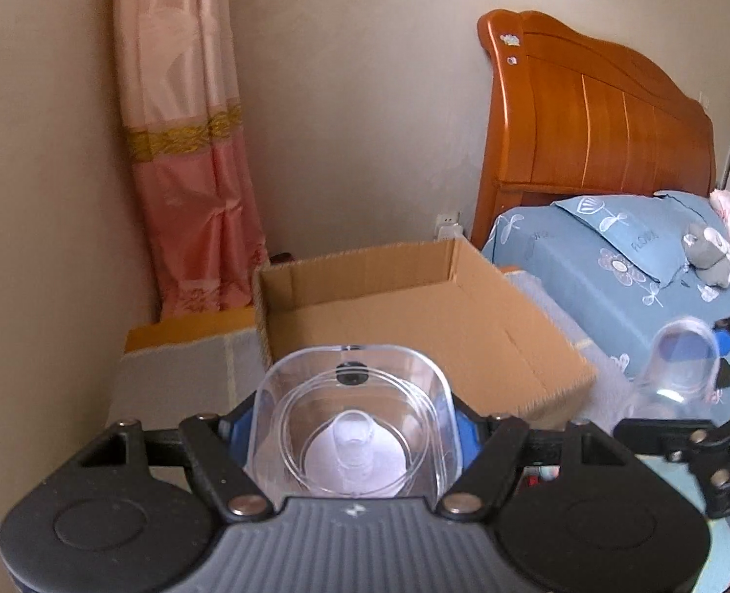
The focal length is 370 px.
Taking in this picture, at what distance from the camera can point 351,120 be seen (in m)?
0.930

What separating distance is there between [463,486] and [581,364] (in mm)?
261

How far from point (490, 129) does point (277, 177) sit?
63.1 cm

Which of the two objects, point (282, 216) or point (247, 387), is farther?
point (282, 216)

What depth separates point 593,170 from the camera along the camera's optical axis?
1.021m

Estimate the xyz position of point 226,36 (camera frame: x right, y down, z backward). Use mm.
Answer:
(-246, -476, -502)

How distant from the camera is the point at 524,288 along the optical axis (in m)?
0.482

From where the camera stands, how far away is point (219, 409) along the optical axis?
30.9 cm

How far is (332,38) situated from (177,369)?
2.885 feet

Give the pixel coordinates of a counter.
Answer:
(173, 374)

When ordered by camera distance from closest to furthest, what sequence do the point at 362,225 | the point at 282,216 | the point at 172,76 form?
the point at 172,76 → the point at 282,216 → the point at 362,225

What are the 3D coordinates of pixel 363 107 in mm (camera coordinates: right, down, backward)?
(-2, -526, -919)

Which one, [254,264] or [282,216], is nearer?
[254,264]

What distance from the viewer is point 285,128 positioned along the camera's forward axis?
0.888 meters

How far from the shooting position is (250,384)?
33.7 cm

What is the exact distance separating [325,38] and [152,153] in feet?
1.859

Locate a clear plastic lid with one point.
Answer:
(353,437)

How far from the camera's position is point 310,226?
1078 millimetres

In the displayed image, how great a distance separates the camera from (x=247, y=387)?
33.3 centimetres
